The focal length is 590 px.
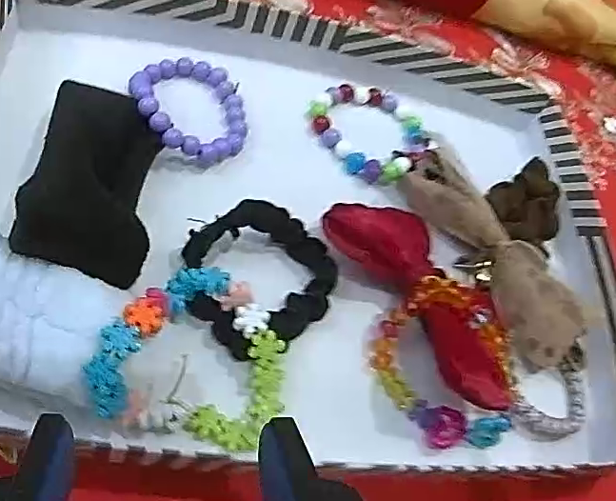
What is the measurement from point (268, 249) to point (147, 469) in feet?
0.350

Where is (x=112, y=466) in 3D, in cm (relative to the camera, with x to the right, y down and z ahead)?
(-6.6, 7.5, 18.6)

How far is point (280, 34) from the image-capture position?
0.997 feet

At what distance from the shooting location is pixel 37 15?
0.269 meters

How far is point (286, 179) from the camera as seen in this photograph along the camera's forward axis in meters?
0.277

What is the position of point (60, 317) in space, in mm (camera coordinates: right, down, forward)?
(-77, 21, 171)

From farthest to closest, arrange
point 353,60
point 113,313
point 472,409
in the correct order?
point 353,60, point 472,409, point 113,313

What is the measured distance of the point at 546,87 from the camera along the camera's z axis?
426mm

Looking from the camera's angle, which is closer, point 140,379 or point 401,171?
point 140,379

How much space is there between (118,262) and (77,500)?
8.4 centimetres

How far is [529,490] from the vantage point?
0.243 meters

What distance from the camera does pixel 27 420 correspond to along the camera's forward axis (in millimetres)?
180

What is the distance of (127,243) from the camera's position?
0.627ft

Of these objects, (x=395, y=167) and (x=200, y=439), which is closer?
(x=200, y=439)

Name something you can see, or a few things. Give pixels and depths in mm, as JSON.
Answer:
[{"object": "striped tray", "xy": [360, 35], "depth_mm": 309}]

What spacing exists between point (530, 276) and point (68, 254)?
203 millimetres

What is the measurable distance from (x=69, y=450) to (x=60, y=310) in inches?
3.00

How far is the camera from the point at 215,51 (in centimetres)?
30.7
